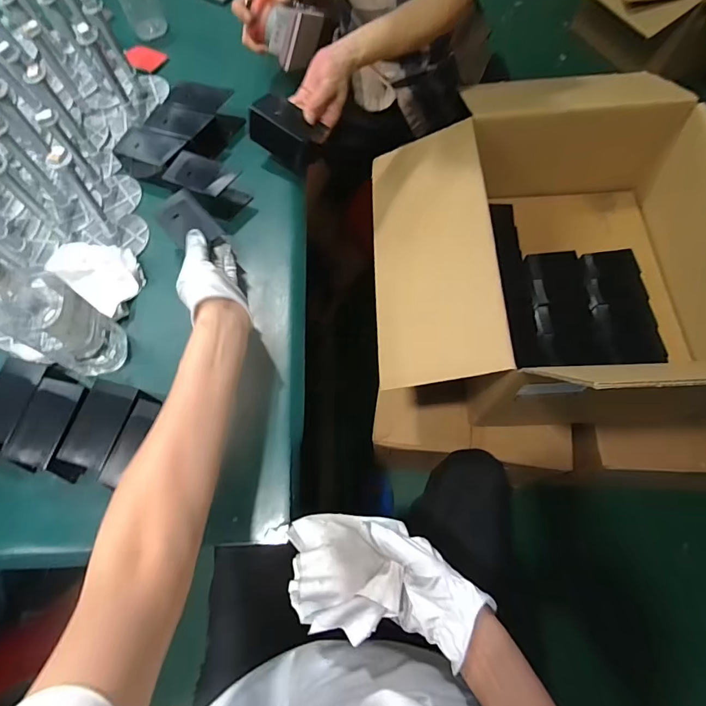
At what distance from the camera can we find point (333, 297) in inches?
45.96

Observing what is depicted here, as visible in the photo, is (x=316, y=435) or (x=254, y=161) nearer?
(x=254, y=161)

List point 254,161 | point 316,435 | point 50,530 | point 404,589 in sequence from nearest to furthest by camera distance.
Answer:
point 404,589 < point 50,530 < point 254,161 < point 316,435

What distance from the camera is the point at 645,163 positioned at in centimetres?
86.2

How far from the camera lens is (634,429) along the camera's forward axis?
1.01m

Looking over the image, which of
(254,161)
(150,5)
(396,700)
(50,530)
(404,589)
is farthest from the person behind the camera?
(150,5)

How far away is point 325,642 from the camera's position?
0.49m

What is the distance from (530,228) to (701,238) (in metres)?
0.29

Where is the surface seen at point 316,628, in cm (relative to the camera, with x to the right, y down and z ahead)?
(-3.5, 26.4, 41.7)

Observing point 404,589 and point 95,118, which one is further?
point 95,118

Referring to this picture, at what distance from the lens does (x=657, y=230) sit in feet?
2.82

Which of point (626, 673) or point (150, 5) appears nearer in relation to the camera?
point (150, 5)

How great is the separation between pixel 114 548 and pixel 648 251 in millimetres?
1026

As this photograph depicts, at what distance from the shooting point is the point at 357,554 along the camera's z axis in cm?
43.5

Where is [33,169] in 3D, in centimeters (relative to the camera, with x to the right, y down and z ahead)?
(-44.9, -25.8, 60.5)

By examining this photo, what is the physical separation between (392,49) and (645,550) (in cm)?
136.4

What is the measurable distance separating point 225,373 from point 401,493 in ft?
2.82

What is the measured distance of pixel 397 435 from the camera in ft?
2.96

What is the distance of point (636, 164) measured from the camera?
2.889 ft

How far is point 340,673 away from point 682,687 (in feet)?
3.83

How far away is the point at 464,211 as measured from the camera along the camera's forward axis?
27.30 inches

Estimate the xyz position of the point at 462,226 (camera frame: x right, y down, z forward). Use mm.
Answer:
(178, -205, 689)

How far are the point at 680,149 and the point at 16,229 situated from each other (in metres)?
1.15
